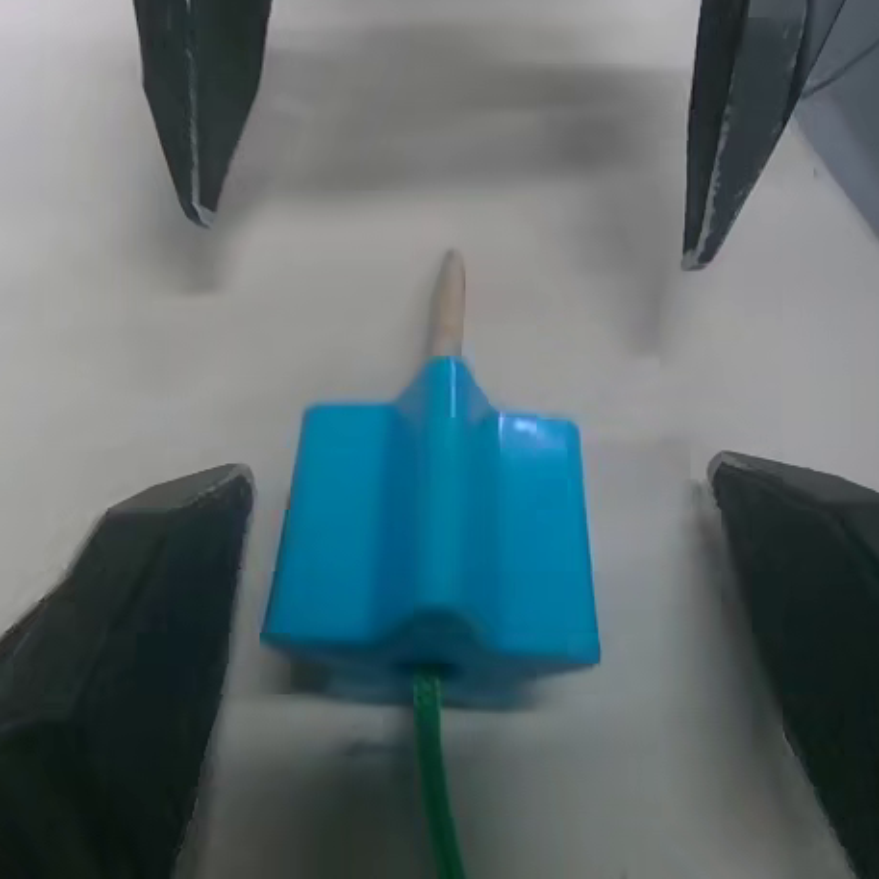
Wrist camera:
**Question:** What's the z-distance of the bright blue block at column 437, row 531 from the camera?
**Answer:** 0.074 meters

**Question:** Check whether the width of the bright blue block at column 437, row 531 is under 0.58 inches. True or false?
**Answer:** False

